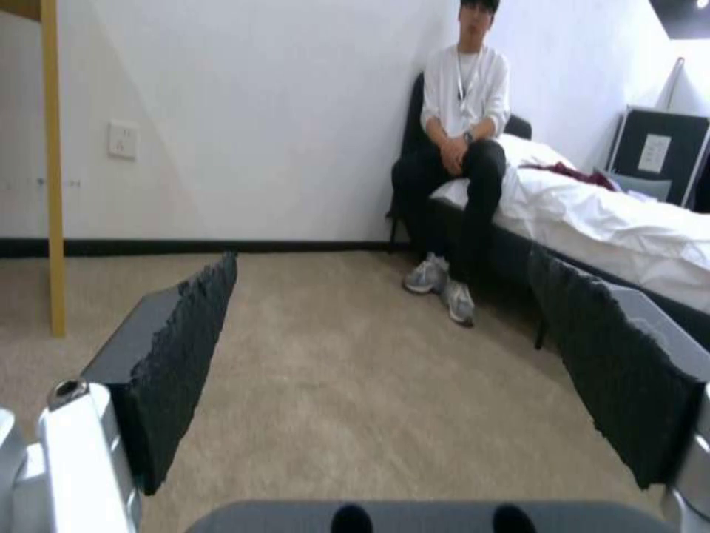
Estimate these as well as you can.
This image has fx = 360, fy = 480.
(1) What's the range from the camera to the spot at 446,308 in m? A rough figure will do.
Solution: 1.8
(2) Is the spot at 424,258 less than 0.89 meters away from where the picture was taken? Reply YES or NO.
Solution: NO.
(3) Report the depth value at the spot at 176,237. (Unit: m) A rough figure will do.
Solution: 1.5
